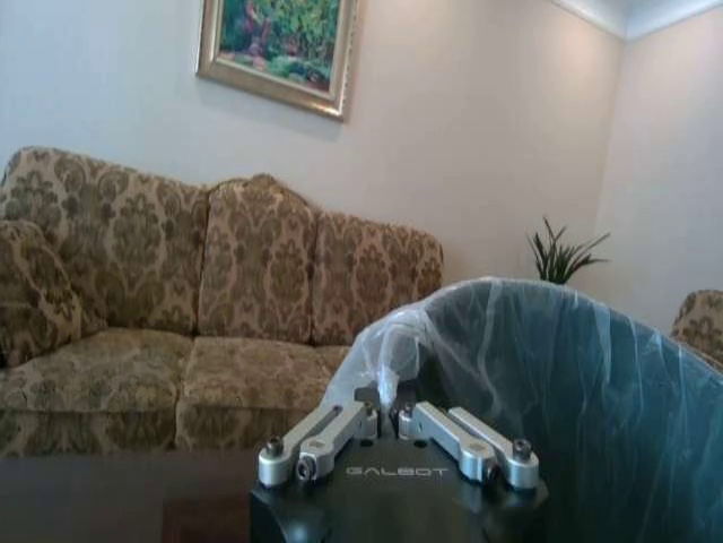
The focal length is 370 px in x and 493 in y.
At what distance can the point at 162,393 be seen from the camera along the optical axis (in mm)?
1149

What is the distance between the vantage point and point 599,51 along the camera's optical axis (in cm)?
285.3

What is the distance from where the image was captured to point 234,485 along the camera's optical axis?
74.2cm

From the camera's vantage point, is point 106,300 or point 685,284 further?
point 685,284

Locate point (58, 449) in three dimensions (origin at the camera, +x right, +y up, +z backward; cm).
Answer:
(-84.5, -36.3, -100.3)

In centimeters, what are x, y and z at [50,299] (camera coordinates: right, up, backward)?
(-105.9, -6.5, -122.6)

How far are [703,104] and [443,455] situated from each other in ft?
10.849

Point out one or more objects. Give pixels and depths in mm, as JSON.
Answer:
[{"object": "trash bin", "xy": [554, 385], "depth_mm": 248}]

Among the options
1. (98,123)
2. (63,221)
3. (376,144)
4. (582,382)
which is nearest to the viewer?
(582,382)

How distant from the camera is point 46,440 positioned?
99.7 cm

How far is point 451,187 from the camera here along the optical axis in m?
2.475

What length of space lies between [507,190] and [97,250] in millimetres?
2445

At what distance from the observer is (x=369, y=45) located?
2191mm

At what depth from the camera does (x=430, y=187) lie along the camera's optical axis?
241.9 centimetres

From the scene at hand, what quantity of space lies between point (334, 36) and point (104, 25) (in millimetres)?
1128

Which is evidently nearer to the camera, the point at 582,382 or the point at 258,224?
the point at 582,382

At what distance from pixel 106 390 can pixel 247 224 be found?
838 mm

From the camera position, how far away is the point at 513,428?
244mm
